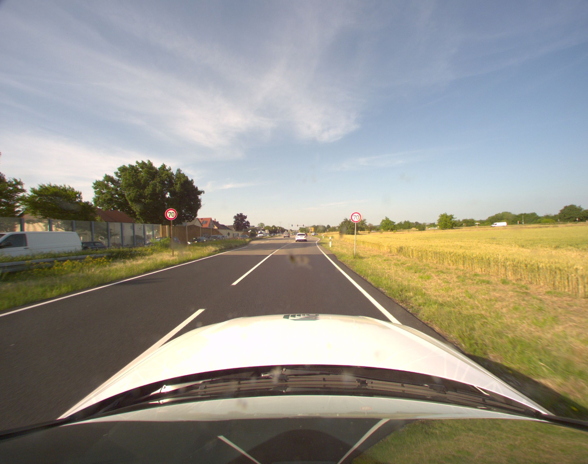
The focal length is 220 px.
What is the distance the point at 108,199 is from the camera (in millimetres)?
35063

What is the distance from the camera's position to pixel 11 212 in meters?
20.7

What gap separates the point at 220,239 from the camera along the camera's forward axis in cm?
2454

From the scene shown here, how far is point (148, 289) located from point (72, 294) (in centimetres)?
173

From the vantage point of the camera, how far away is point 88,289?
610 cm

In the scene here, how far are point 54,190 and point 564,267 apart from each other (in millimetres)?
37922

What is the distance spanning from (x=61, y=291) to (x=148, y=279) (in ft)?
6.69

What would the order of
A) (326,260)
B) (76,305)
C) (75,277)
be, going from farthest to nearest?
(326,260)
(75,277)
(76,305)

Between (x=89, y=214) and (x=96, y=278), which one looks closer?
(x=96, y=278)

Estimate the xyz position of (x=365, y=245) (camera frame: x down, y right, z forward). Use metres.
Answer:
(1.48, 7.04, 22.93)

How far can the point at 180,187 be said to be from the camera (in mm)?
37906

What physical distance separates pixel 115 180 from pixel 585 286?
49.7 m

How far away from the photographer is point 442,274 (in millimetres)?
7027

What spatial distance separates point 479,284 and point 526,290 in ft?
3.51

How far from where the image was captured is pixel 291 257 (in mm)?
13618

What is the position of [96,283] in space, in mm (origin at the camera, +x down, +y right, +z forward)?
(1569, -6109, 6666)

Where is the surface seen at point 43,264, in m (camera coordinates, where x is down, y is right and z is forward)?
(1.10, -8.48, 7.33)

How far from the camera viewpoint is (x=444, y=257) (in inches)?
398

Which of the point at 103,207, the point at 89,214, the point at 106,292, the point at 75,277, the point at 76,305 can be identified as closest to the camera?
the point at 76,305

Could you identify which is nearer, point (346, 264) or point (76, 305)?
point (76, 305)

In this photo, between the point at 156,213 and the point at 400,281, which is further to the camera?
the point at 156,213

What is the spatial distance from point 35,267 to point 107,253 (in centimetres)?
290

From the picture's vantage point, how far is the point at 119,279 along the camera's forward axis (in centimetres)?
747
